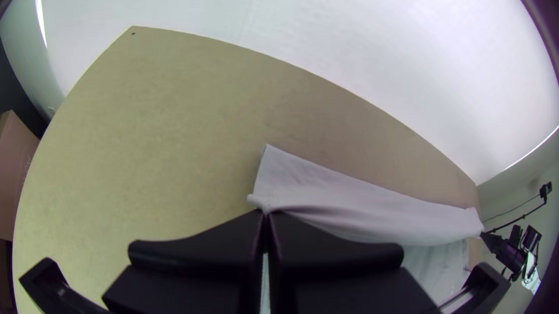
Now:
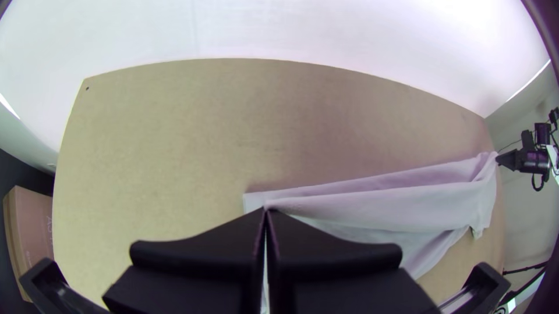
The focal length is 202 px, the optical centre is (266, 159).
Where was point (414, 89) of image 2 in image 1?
[420, 137]
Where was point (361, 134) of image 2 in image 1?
[371, 155]
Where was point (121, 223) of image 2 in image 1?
[122, 157]
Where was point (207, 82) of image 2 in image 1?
[250, 68]
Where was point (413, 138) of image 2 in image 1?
[413, 175]
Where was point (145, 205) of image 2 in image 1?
[157, 147]
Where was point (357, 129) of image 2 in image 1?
[369, 150]
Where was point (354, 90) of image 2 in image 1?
[370, 119]
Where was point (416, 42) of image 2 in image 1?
[431, 93]
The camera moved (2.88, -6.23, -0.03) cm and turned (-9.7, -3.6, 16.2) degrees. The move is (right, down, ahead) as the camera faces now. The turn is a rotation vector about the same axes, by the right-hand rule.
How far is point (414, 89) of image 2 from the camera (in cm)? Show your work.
Same point in image 1: (420, 137)
Lens distortion: too large to triangulate
Estimated depth: about 33.0 cm
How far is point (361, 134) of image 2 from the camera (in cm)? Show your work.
Same point in image 1: (371, 155)
Lens distortion: too large to triangulate
Estimated depth: about 25.5 cm
